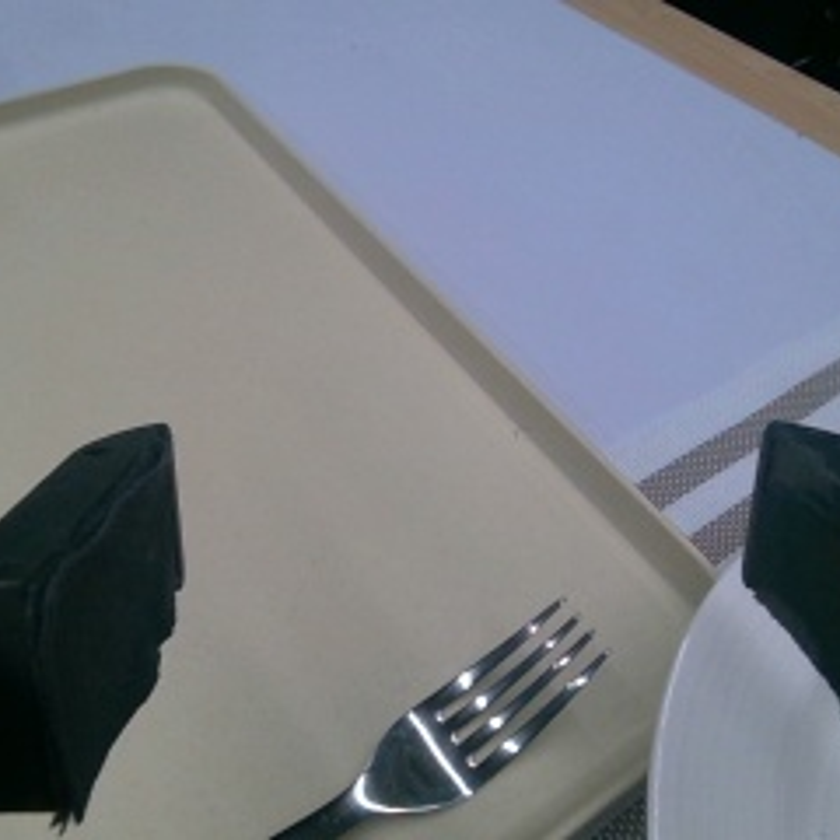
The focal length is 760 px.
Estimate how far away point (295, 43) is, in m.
0.436
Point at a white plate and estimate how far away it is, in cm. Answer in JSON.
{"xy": [764, 771], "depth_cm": 16.3}
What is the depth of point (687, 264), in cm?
31.5
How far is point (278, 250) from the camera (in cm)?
30.8
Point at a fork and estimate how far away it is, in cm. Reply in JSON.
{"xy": [449, 743], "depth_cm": 18.7}
